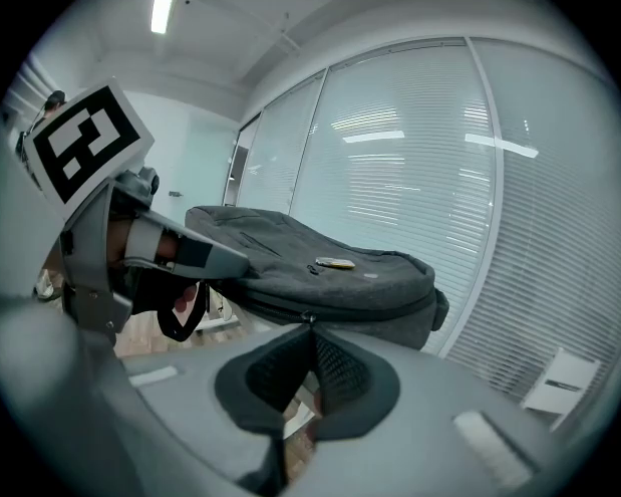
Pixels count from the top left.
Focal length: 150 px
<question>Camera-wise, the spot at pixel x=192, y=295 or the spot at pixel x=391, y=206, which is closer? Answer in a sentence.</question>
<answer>I'd say the spot at pixel x=192, y=295.</answer>
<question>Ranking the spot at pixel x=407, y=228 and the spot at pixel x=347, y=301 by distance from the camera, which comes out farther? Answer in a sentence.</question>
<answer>That's the spot at pixel x=407, y=228.</answer>
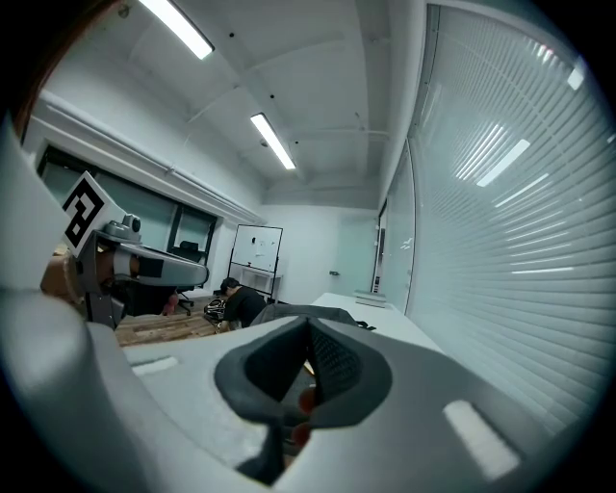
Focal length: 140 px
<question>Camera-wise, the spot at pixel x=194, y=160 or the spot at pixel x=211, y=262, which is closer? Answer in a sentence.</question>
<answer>I'd say the spot at pixel x=194, y=160.</answer>
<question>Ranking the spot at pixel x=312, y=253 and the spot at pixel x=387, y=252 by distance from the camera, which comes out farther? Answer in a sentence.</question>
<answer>That's the spot at pixel x=312, y=253.</answer>
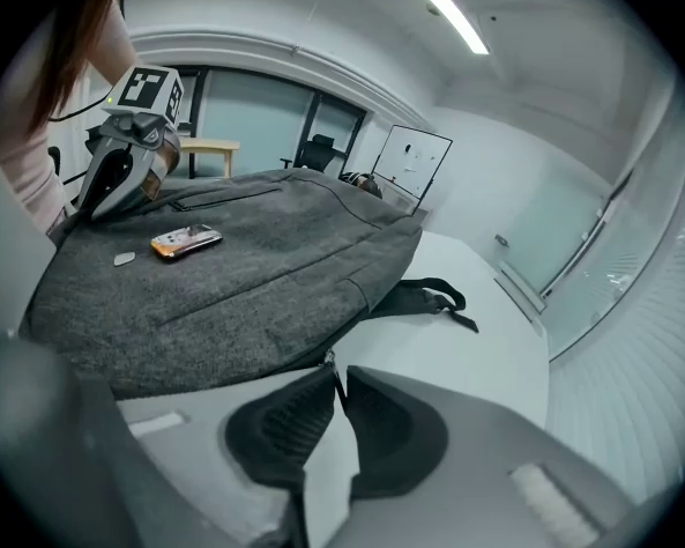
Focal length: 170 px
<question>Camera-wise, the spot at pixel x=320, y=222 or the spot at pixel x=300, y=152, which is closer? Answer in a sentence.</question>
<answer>I'd say the spot at pixel x=320, y=222.</answer>
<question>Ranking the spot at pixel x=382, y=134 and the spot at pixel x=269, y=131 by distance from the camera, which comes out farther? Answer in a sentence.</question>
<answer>That's the spot at pixel x=382, y=134.</answer>
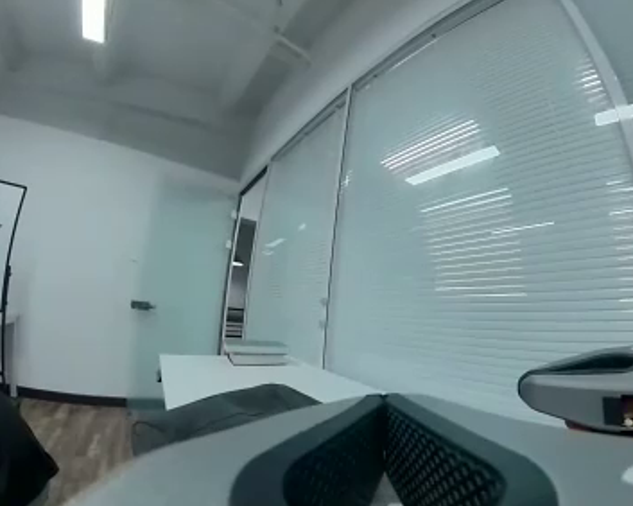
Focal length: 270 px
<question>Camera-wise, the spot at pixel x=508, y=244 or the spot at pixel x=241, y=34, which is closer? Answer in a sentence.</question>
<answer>I'd say the spot at pixel x=508, y=244.</answer>
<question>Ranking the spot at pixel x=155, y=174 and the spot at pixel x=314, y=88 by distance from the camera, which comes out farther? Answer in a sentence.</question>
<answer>That's the spot at pixel x=155, y=174.</answer>
